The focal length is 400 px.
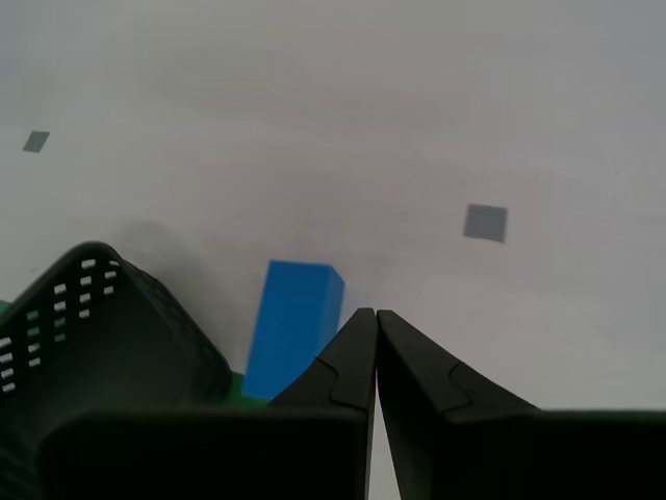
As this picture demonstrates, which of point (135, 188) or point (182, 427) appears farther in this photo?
point (135, 188)

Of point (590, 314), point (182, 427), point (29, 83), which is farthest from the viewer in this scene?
point (29, 83)

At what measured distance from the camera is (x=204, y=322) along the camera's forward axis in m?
0.290

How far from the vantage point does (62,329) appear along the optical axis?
11.20 inches

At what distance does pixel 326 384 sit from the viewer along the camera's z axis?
64 millimetres

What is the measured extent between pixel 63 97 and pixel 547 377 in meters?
0.500

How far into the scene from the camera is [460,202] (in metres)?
0.282

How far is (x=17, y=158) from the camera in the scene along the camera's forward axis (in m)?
0.388

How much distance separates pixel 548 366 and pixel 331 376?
21.5 centimetres

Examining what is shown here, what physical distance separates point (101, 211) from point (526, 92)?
14.21 inches

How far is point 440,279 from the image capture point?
268 millimetres

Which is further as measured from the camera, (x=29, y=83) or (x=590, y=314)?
(x=29, y=83)

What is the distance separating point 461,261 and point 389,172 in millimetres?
86

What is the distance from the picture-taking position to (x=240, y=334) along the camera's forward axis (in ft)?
0.923

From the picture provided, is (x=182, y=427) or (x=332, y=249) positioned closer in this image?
(x=182, y=427)

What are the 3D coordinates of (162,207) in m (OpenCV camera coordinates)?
(-0.149, -0.037, 0.339)

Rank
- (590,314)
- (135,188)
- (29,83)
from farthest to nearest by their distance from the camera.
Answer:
(29,83) → (135,188) → (590,314)

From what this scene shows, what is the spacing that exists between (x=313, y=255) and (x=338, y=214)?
0.120 feet

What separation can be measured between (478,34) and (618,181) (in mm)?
168

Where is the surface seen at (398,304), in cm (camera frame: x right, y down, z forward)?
(3.9, 3.5, 27.1)

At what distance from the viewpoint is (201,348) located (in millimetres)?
255

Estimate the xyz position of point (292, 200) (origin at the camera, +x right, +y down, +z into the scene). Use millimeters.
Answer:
(-36, -40, 315)

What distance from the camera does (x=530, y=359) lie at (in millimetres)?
239
